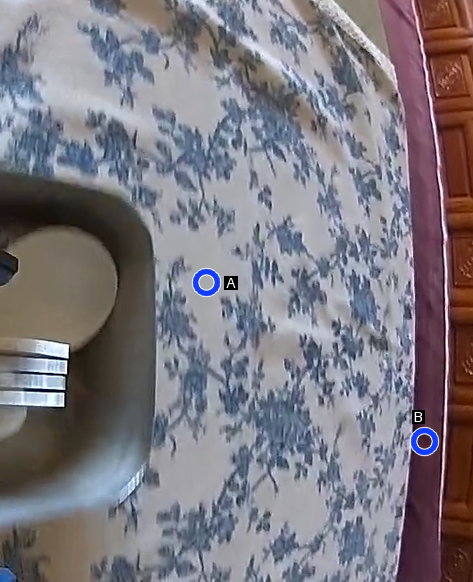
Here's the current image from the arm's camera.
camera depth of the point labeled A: 34 centimetres
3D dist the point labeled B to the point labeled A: 83 centimetres
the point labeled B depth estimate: 102 centimetres
